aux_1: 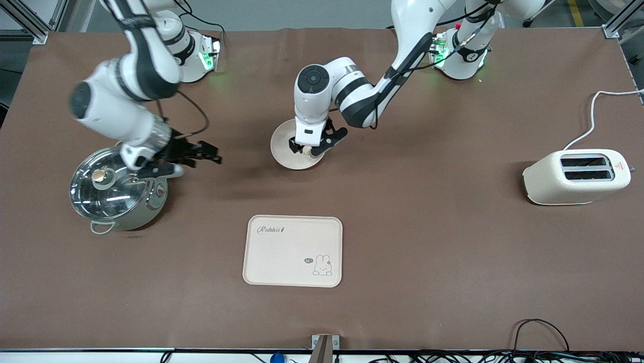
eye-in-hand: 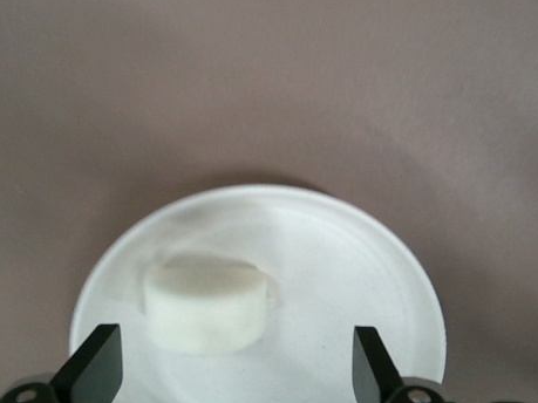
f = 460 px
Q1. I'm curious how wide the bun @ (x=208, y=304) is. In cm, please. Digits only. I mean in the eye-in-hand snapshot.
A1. 6.6

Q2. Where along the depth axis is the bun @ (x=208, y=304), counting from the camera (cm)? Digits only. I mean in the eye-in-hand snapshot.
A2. 23.0

